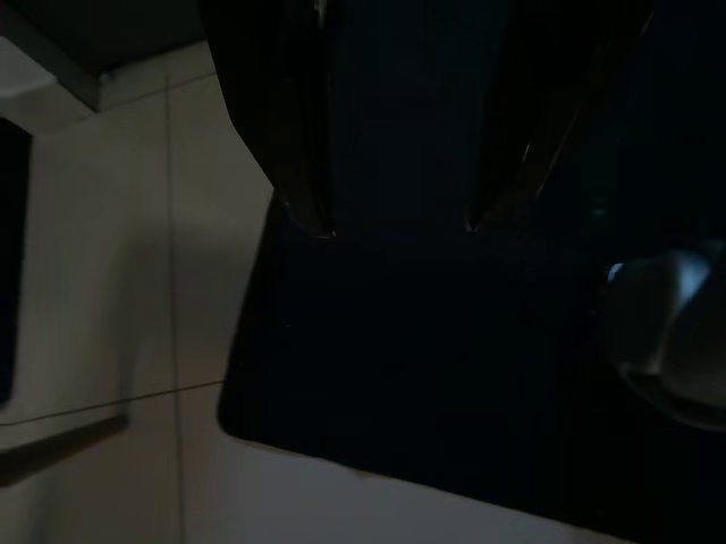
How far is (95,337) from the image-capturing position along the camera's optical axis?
0.783m

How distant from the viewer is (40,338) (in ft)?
2.636

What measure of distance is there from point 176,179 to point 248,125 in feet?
2.743

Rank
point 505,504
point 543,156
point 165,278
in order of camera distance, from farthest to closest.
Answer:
point 165,278 > point 505,504 > point 543,156

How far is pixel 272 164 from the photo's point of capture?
3.04 inches

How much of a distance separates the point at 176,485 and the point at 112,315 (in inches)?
12.37

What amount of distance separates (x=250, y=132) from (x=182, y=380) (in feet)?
2.375

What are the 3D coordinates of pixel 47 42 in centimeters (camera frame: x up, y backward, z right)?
(45.0, -83.4, -58.9)

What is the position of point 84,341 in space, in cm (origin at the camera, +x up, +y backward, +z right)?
(-10.2, -78.5, -48.7)

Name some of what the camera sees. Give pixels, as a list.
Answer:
- dark mat (431,374)

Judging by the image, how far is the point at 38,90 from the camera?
86.7cm

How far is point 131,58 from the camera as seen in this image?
2.999 ft

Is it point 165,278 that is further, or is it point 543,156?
point 165,278

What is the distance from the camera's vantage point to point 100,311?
2.609ft

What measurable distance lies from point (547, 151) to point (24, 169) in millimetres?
1133

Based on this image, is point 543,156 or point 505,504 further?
point 505,504

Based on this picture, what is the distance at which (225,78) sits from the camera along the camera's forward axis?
0.217 feet

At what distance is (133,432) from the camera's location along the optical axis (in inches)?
28.15
